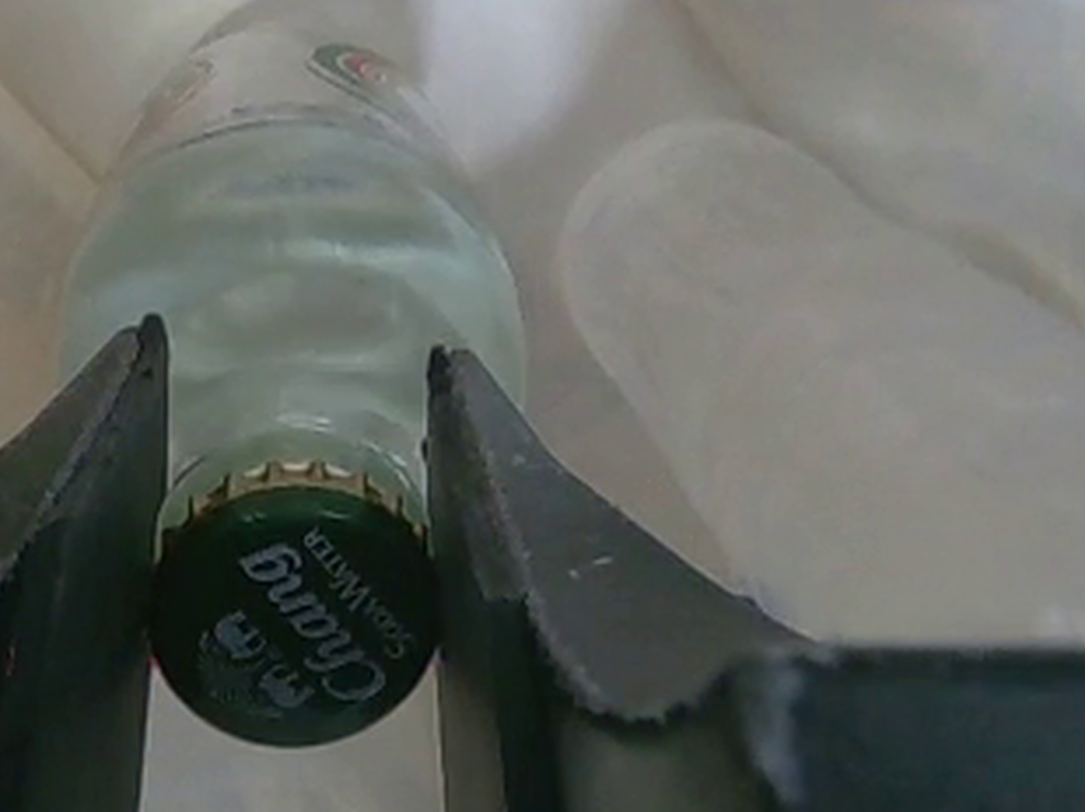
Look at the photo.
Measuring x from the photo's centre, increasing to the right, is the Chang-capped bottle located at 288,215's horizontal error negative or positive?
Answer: Negative.
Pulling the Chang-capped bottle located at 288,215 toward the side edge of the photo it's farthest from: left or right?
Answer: Right.
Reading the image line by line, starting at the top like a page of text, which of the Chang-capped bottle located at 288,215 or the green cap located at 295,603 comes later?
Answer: The green cap.
